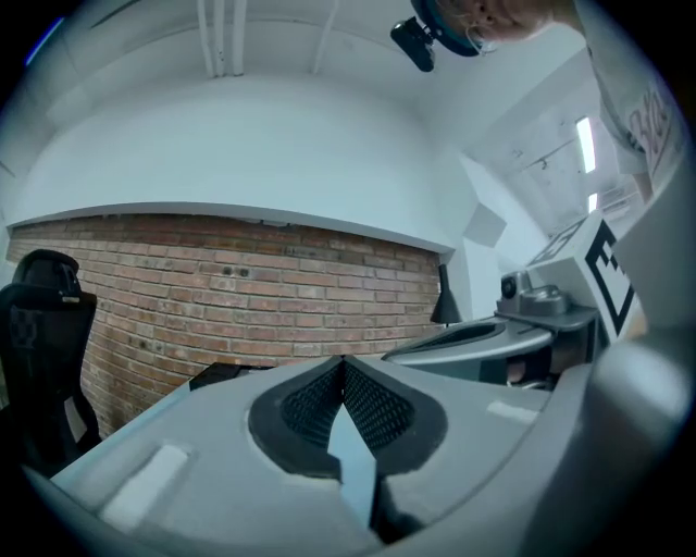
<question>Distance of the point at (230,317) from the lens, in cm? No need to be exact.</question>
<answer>57</answer>
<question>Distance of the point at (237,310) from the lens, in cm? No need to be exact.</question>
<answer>58</answer>
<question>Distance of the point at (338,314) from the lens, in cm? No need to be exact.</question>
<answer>71</answer>
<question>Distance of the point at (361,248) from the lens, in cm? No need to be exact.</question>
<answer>82</answer>
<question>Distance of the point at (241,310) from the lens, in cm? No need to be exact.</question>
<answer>59</answer>
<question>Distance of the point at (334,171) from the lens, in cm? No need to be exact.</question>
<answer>70</answer>
